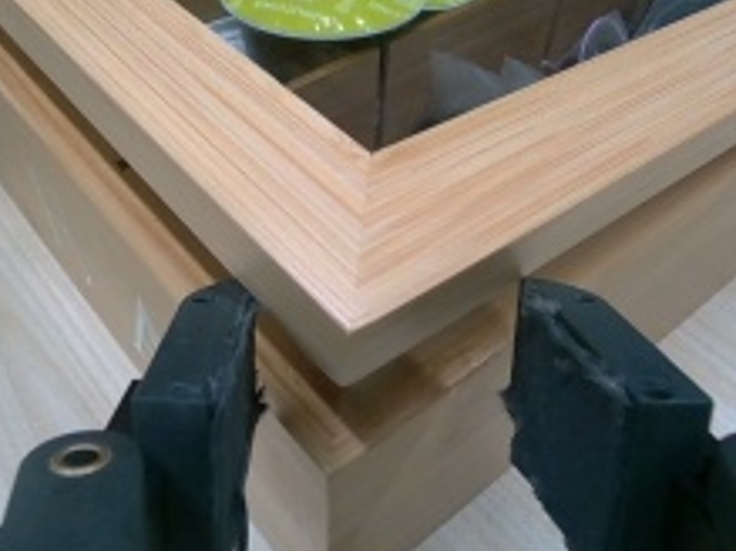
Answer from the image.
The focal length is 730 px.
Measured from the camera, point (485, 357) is 11 centimeters away.
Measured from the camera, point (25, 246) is 23 centimeters away.
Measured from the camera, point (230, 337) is 8 centimeters away.
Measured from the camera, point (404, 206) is 9 centimeters away.
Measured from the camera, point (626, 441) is 7 centimeters away.
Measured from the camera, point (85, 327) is 21 centimeters away.
